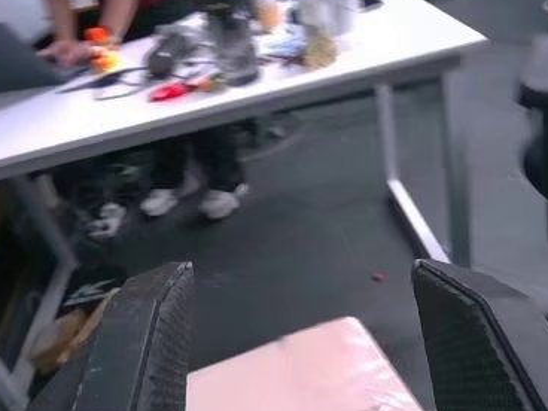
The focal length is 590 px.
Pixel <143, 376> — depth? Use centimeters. 6.8 centimeters
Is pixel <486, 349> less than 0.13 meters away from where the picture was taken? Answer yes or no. yes
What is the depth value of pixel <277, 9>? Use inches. 47.4 inches
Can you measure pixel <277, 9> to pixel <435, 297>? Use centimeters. 118.0 centimeters
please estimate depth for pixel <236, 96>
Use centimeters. 102.3 centimeters
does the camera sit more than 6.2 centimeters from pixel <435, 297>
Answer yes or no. yes
